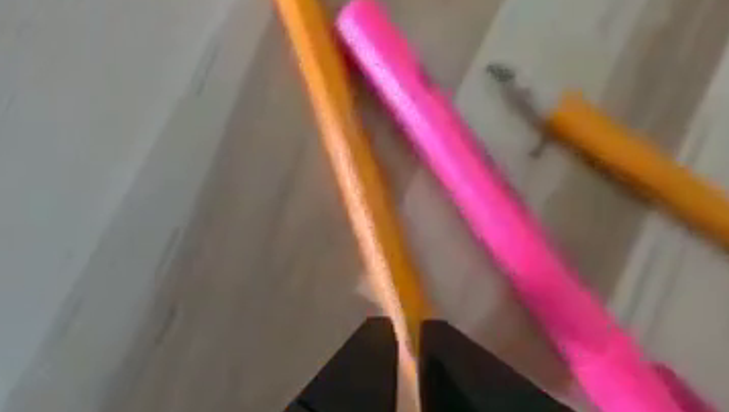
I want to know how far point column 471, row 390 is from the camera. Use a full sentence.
The camera's distance to point column 471, row 390 comes out to 8 cm.
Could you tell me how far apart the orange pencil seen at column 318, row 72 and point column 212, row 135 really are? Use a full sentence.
In the real scene, the orange pencil seen at column 318, row 72 and point column 212, row 135 are separated by 2 cm, point to point.
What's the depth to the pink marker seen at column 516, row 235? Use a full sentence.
The pink marker seen at column 516, row 235 has a depth from the camera of 12 cm.
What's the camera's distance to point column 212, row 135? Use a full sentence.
In camera coordinates, point column 212, row 135 has a depth of 12 cm.
